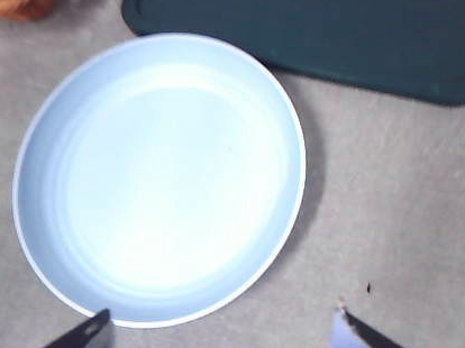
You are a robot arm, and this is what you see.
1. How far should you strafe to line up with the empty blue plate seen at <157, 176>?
Something like 4.7 centimetres left.
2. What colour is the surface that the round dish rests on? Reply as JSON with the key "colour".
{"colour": "grey"}
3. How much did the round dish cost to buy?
The photo can't show what the dish cost, so I can't tell.
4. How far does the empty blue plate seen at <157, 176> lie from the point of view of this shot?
It's 35.9 centimetres away.
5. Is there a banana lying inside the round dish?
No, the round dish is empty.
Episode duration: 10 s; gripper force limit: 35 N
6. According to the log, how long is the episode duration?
The episode duration is 10 s.
